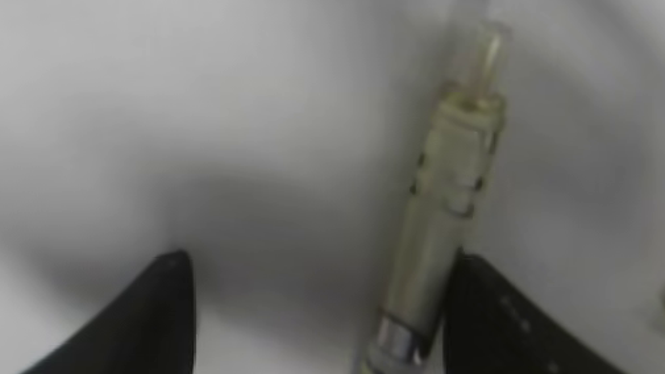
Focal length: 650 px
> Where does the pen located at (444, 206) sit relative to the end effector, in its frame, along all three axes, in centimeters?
2.2 centimeters to the right, 2.3 centimeters up, 0.1 centimeters forward.
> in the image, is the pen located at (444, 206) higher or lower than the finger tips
Higher.
